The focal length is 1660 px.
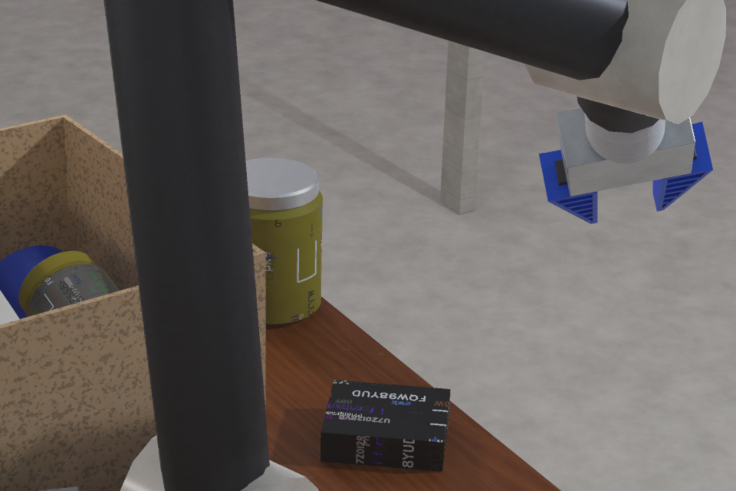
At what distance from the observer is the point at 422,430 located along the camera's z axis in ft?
3.954

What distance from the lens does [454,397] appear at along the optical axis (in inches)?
102.53

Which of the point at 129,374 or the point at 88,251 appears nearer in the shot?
the point at 129,374

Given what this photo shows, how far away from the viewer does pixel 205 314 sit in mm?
749

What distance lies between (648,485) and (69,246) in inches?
49.17

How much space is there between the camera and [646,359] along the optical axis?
2730 mm

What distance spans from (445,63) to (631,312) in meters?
1.269

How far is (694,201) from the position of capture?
3302 mm

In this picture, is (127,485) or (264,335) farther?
(264,335)

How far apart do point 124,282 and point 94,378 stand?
0.803 feet

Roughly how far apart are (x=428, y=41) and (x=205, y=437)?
3.397 m

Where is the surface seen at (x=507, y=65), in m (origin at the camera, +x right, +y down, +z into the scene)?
(0.335, -0.431, 3.982)

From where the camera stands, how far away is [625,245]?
10.217ft

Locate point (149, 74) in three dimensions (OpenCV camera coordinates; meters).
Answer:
(-0.091, -0.071, 0.689)

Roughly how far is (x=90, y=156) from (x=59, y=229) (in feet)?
0.303

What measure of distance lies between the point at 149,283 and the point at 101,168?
578mm

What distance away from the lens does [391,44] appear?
4093 mm

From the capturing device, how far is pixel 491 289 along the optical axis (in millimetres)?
2937

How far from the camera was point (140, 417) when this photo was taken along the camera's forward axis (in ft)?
3.692

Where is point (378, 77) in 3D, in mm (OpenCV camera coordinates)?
(24, -394, 3887)

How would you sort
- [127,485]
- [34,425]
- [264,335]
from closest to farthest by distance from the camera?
[127,485] → [34,425] → [264,335]

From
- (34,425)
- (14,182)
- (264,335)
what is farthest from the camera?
(14,182)

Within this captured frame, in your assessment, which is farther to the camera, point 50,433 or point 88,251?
point 88,251
